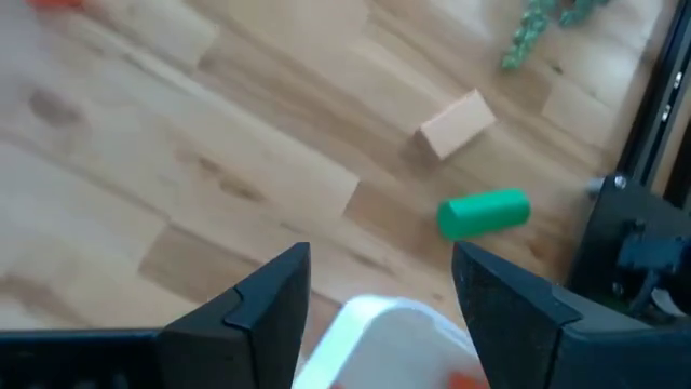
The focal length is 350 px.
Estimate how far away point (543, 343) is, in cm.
6.4
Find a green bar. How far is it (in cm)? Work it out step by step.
Location: (473, 215)
Edge pixels: (439, 223), (528, 202)
Apparent size = √((528 - 439)² + (223 - 202)²) = 91 px
Actual size ≈ 7.0 cm
Distance from the camera = focal length · actual size / apparent size = 350 · 7.0 / 91 = 26.9 cm
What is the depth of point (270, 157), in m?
0.26
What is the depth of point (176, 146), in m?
0.25
